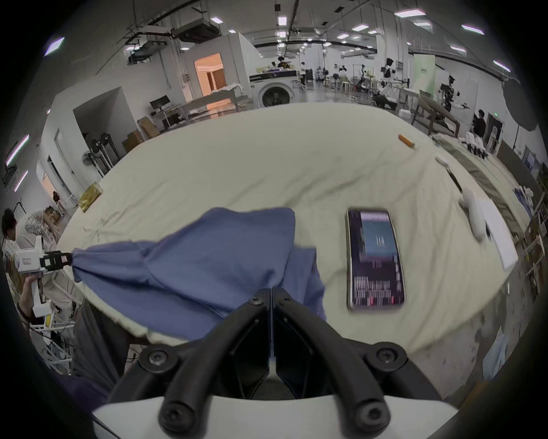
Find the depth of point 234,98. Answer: around 1.651 m
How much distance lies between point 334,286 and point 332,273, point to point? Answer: around 0.017 m
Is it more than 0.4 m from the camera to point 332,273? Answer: no
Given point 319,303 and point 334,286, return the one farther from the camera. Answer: point 334,286
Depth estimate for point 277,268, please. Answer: around 0.141 m
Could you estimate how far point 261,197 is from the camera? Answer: around 0.296 m
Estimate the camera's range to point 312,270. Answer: around 0.174 m
